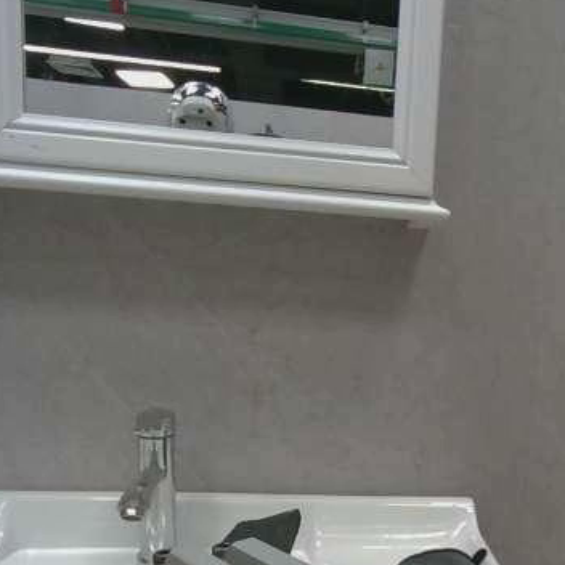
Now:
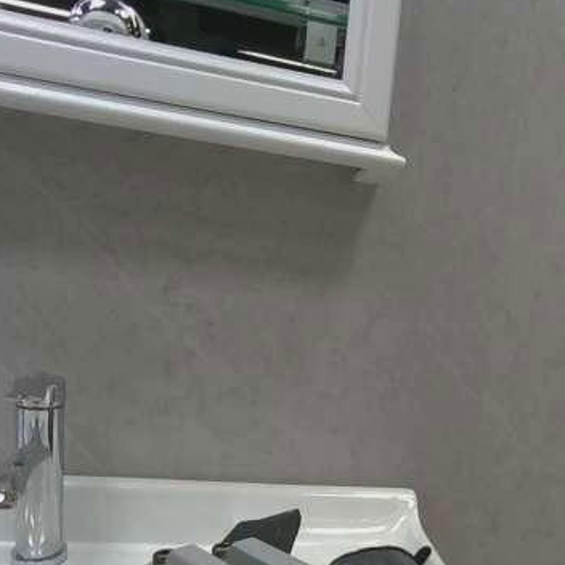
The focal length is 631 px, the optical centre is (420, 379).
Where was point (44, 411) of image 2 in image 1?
[159, 440]
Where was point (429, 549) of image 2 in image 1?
[485, 552]
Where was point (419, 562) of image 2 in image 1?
[476, 563]
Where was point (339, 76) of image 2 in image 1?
[390, 145]
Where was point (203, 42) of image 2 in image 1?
[275, 127]
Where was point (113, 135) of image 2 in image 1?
[204, 206]
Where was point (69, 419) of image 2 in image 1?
[179, 445]
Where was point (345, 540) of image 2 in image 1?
[411, 543]
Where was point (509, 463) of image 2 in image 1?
[560, 471]
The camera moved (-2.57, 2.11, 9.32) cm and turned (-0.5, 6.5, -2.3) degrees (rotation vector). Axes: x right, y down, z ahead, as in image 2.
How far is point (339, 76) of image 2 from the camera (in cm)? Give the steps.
In image 1: (390, 145)
Lens distortion: small
With the camera's turn undone = (390, 145) rotated by (0.5, -6.5, 2.3) degrees = (327, 134)
Disparity in y = 134 - 76 = 58 px
Pixels from centre = 134 - 379 = -245 px
Depth = (focal length * move down - pixels from centre * move ahead) / disparity = (631 * 2.11 - (-245) * 9.32) / 58 = (1331.41 - (-2283.4)) / 58 = 3614.81 / 58 = 62.3 cm
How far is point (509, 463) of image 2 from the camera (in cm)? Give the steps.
In image 1: (560, 471)
Lens distortion: small
With the camera's turn undone = (560, 471) rotated by (0.5, -6.5, 2.3) degrees = (483, 468)
Disparity in x = 483 - 509 = -26 px
Pixels from centre = 483 - 420 = 63 px
Depth = (focal length * move right - pixels from centre * move ahead) / disparity = (631 * (-2.57) - 63 * 9.32) / (-26) = (-1621.67 - 587.16) / (-26) = -2208.83 / (-26) = 85.0 cm
